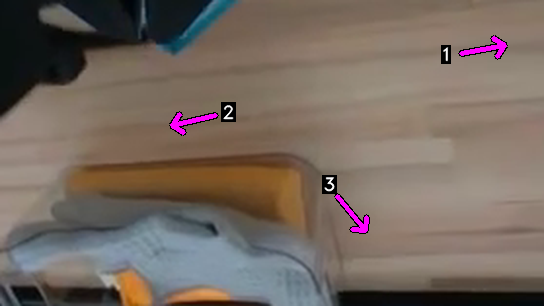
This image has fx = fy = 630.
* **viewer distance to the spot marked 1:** 39.8 centimetres
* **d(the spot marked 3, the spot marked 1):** 18.4 centimetres
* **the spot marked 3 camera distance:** 51.3 centimetres
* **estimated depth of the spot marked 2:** 47.9 centimetres
